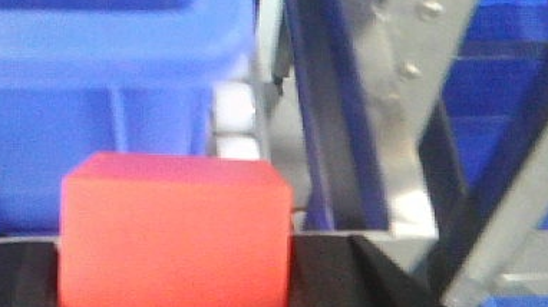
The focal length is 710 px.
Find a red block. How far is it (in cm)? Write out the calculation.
Location: (175, 240)
Endpoints: (58, 275), (286, 285)
Apparent size = √((286 − 58)² + (285 − 275)²) = 228 px
Physical size ≈ 3.3 cm
Distance = focal length × physical size ÷ apparent size = 710 × 3.3 ÷ 228 = 10.3 cm
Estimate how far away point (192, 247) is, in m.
0.101
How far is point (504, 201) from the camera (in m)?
0.429
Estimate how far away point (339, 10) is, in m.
0.412
